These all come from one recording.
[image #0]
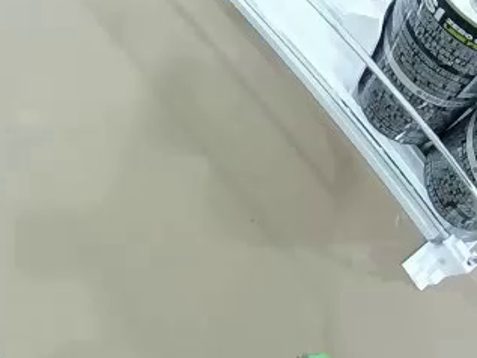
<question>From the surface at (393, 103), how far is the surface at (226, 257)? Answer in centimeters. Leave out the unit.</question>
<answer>10.8</answer>
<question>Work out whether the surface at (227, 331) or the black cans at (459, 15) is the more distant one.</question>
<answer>surface at (227, 331)</answer>
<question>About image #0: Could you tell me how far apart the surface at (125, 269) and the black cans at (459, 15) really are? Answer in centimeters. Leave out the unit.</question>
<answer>18.9</answer>
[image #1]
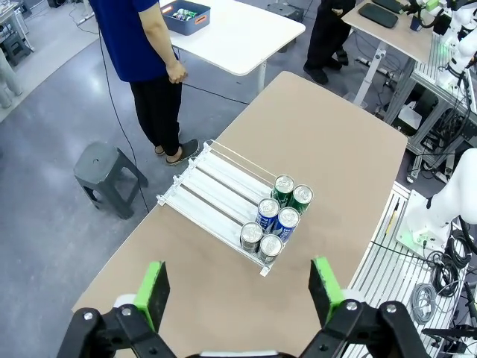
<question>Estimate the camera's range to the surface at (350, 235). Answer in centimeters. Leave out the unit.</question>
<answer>74.4</answer>
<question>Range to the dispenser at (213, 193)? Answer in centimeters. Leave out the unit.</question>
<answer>79.7</answer>
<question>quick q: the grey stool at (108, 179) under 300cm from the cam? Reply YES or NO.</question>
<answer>YES</answer>
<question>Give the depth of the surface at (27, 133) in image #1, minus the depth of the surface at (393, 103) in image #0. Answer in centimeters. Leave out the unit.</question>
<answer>179.4</answer>
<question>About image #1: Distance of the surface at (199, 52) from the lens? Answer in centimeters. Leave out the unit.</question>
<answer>114.4</answer>
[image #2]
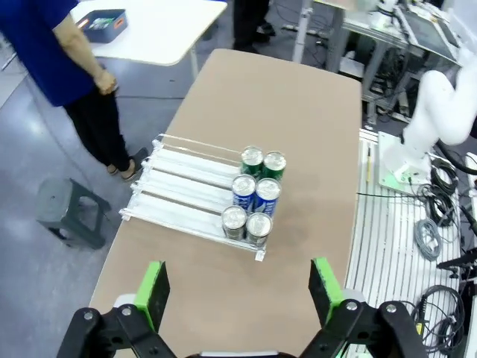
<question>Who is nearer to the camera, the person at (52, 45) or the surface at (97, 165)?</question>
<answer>person at (52, 45)</answer>
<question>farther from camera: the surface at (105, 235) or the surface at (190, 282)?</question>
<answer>surface at (105, 235)</answer>
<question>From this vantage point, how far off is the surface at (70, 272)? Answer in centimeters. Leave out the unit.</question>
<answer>141.4</answer>
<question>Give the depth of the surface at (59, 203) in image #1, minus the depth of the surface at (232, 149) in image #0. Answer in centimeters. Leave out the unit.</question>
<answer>143.5</answer>
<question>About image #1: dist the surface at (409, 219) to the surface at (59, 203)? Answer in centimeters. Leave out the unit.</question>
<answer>218.2</answer>
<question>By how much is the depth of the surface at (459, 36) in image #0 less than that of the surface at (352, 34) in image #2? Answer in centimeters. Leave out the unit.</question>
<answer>179.5</answer>
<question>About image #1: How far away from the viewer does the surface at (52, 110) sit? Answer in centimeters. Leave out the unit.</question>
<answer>215.6</answer>
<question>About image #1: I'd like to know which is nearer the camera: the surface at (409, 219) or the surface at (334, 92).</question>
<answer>surface at (409, 219)</answer>
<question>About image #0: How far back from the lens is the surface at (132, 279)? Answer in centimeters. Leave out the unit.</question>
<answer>25.9</answer>
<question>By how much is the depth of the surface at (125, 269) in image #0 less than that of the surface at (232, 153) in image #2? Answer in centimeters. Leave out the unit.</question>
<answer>50.3</answer>
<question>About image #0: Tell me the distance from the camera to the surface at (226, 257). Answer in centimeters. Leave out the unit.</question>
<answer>26.3</answer>
